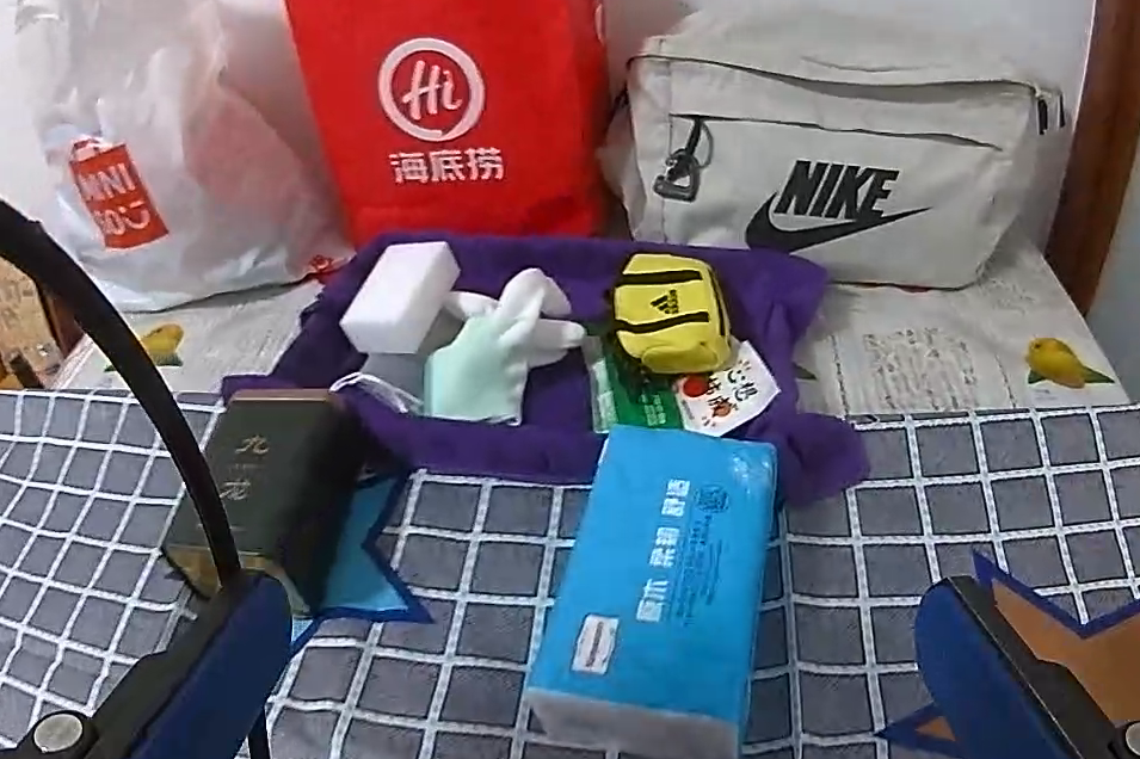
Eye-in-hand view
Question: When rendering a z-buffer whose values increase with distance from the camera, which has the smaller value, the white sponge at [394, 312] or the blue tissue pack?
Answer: the blue tissue pack

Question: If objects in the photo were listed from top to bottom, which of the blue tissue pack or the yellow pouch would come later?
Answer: the blue tissue pack

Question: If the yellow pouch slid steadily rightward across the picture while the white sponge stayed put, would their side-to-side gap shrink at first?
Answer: no

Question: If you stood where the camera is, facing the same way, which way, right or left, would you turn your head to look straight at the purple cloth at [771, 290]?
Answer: right

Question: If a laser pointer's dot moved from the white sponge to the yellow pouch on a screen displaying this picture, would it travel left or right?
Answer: right

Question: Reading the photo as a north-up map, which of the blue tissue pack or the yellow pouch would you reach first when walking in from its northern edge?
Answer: the yellow pouch

